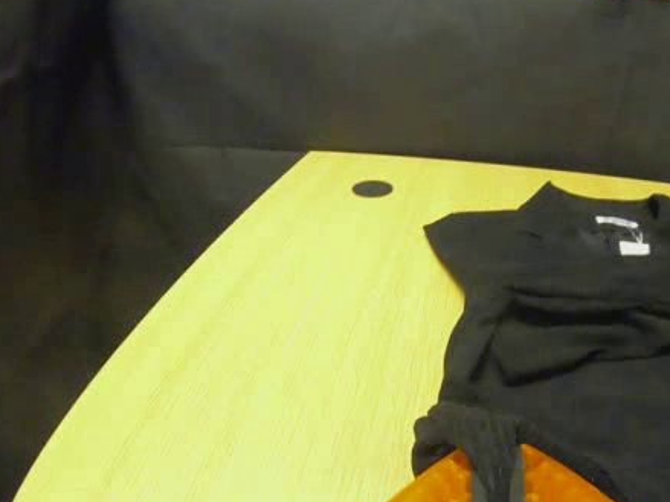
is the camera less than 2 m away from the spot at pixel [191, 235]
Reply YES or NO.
YES.
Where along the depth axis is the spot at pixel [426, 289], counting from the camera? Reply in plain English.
I'd say 0.415 m.
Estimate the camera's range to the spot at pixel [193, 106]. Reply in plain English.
The camera is 0.792 m from the spot at pixel [193, 106].
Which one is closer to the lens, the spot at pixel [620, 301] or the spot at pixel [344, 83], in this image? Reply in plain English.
The nearer one is the spot at pixel [620, 301].
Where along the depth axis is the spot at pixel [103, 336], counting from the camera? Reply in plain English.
Looks like 0.881 m.
